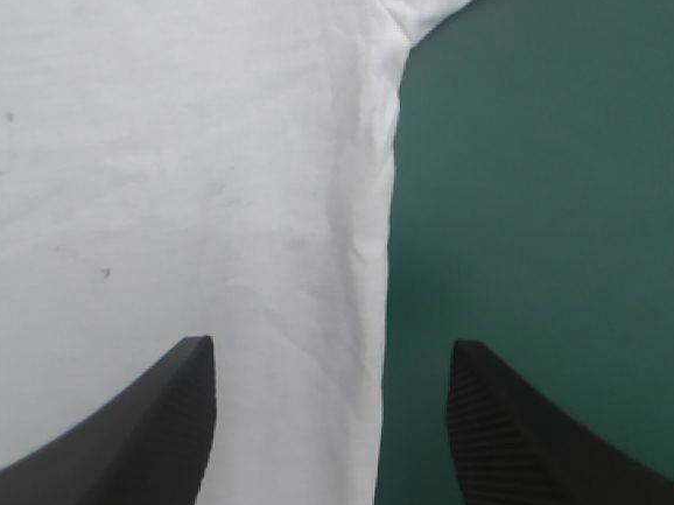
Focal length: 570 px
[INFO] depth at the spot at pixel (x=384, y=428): 19.0 cm.
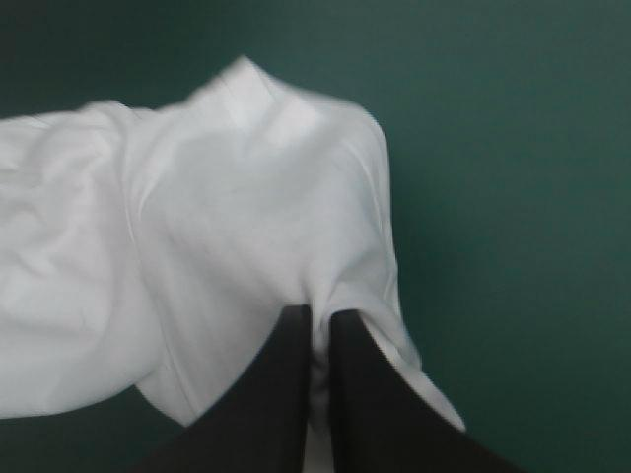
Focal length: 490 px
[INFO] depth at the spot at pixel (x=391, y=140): 24.7 cm.
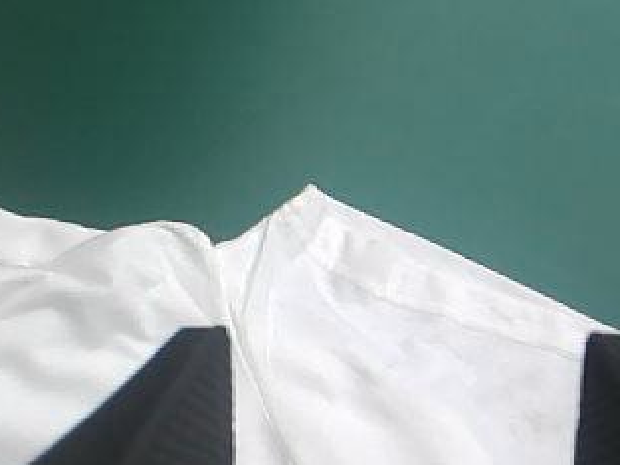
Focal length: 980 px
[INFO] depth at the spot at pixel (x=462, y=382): 45.0 cm.
